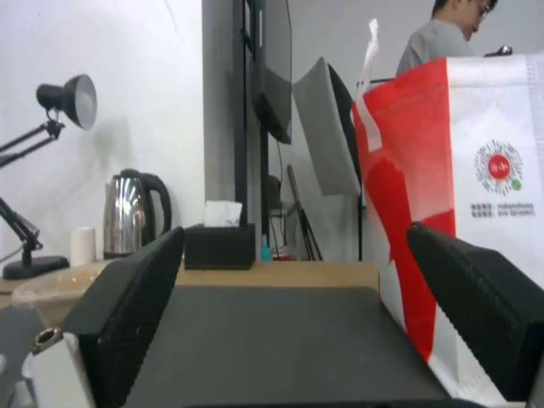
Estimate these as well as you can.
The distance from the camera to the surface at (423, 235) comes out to 109 mm.
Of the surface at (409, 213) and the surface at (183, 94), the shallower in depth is the surface at (409, 213).
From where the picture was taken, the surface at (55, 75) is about 989 mm away.
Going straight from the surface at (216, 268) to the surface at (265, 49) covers 535 mm.
